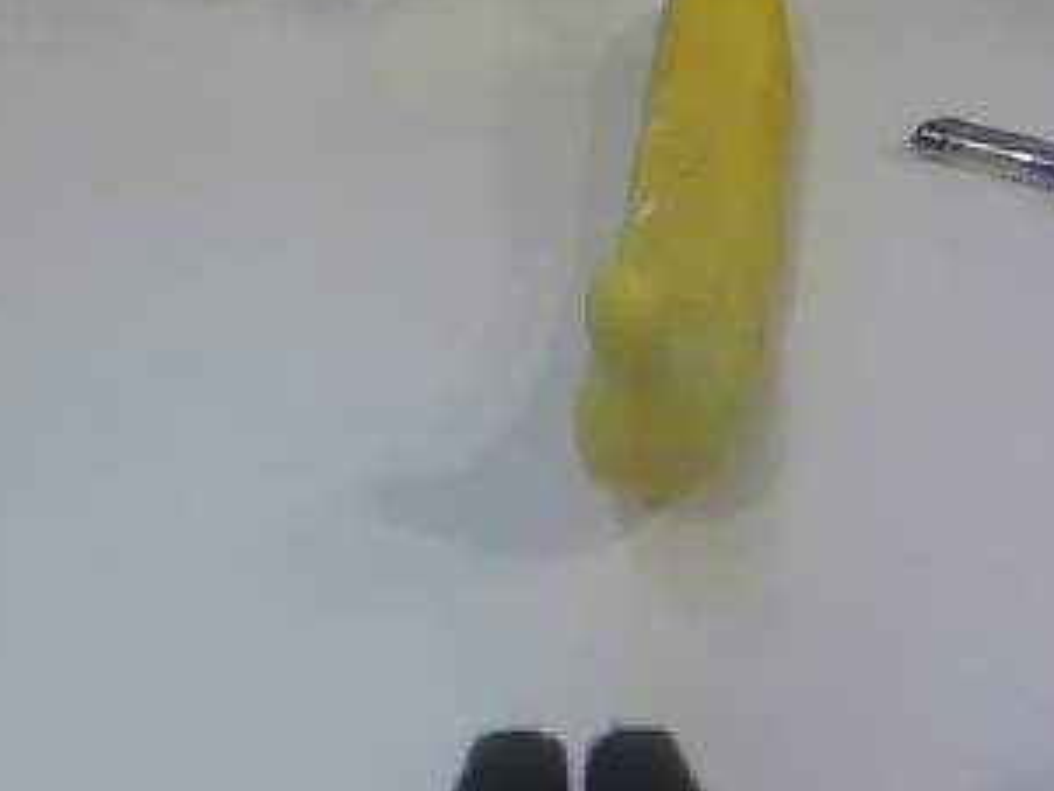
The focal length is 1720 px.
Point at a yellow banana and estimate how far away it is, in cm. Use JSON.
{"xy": [635, 393], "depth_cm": 33.0}
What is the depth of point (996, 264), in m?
0.437
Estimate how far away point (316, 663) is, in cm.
38.1
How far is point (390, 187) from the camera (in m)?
0.466
